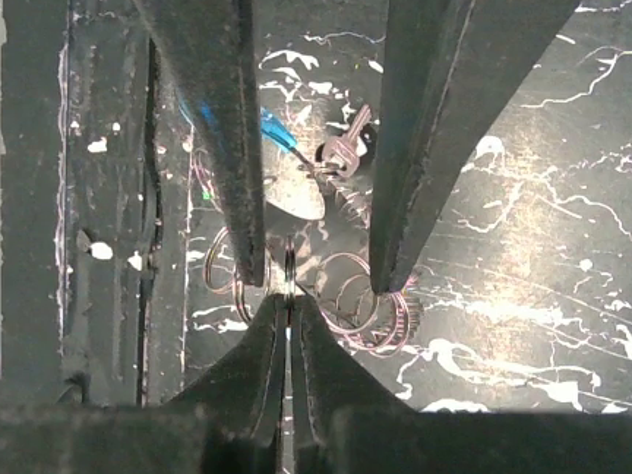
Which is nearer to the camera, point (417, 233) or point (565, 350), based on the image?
point (417, 233)

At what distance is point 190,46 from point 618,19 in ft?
1.071

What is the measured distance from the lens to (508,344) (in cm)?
36.3

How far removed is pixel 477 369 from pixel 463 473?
357 millimetres

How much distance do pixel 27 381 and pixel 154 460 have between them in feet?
1.569

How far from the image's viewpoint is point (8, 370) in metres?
0.447

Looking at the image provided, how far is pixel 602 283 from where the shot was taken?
347mm

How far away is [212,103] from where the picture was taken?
87 millimetres

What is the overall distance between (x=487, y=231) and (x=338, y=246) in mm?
94

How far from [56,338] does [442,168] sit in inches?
16.14

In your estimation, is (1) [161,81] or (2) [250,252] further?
(1) [161,81]

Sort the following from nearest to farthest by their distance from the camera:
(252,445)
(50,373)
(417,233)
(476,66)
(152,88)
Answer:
(252,445) < (476,66) < (417,233) < (152,88) < (50,373)

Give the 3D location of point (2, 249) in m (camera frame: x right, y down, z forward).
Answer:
(-0.243, 0.010, 0.433)

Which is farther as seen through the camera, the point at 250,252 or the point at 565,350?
the point at 565,350

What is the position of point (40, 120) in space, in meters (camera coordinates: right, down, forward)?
(-0.202, -0.085, 0.412)

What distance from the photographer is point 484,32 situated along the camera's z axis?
7.9cm

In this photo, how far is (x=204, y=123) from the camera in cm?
9.0

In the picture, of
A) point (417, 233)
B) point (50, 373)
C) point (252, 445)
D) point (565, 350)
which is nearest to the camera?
point (252, 445)

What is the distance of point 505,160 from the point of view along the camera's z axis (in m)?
0.349

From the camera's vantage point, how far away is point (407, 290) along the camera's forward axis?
1.220 feet

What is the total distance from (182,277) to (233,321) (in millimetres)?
49

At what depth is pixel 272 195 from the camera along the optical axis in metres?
0.382

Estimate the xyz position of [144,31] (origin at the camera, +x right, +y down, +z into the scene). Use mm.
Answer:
(-119, -143, 392)
